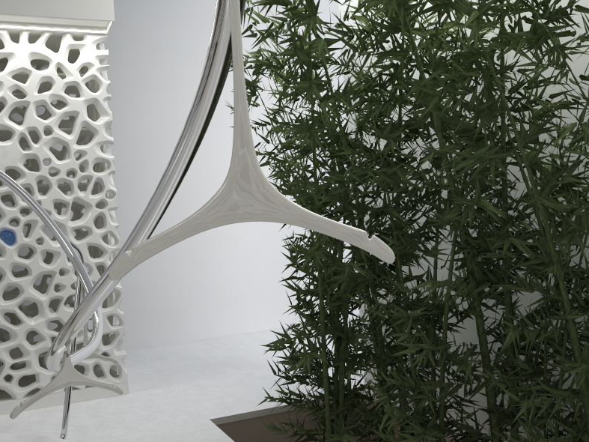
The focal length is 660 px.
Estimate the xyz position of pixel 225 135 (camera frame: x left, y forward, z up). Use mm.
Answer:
(886, 8547, 1105)

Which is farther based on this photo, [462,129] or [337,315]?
[337,315]

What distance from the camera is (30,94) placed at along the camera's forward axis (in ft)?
18.1

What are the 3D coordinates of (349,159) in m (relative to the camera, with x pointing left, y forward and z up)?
(-0.30, 3.64, 0.34)

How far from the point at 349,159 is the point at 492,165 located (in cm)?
92

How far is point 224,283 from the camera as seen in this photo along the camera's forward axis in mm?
8495

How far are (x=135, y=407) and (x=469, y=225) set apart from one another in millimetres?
3420

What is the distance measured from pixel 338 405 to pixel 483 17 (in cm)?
234

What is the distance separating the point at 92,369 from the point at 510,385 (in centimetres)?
393

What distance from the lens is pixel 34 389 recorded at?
576 centimetres

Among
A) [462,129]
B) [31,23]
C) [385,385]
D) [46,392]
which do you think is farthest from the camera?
[31,23]

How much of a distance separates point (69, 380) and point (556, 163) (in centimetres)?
202

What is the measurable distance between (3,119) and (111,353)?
2.14 metres

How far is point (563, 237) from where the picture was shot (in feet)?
8.13

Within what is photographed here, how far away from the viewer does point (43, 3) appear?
5.20 meters

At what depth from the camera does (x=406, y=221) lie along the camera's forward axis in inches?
131

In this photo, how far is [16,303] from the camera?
5.44 meters

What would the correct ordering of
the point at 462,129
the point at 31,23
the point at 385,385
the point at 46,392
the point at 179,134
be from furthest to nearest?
the point at 179,134, the point at 31,23, the point at 385,385, the point at 462,129, the point at 46,392

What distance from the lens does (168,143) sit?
27.1 feet

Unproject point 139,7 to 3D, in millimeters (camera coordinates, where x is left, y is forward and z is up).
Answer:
(1908, 8157, 2633)

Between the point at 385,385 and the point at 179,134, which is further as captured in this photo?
the point at 179,134

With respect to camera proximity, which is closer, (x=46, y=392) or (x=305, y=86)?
(x=46, y=392)

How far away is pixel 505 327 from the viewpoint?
313 centimetres
